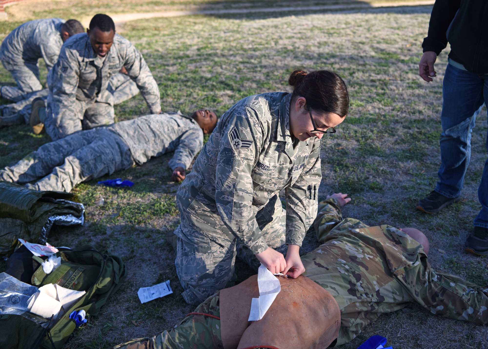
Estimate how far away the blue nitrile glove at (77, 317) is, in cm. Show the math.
Edges: (70, 318), (84, 310)
True size ≈ 11.3 cm
Apparent size = sqrt((84 - 70)^2 + (318 - 310)^2) = 16 px
Focal length ≈ 360 px
Depth = focal length * true size / apparent size = 360 * 11.3 / 16 = 254.3 cm
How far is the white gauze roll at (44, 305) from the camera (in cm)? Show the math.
Edges: (29, 298), (58, 312)
True size ≈ 21.7 cm
Apparent size = sqrt((58 - 29)^2 + (312 - 298)^2) = 32 px
Depth = focal length * true size / apparent size = 360 * 21.7 / 32 = 244.1 cm
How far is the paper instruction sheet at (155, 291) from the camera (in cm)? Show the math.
Edges: (138, 296), (170, 286)
True size ≈ 26.3 cm
Apparent size = sqrt((170 - 138)^2 + (296 - 286)^2) = 34 px
Depth = focal length * true size / apparent size = 360 * 26.3 / 34 = 278.5 cm
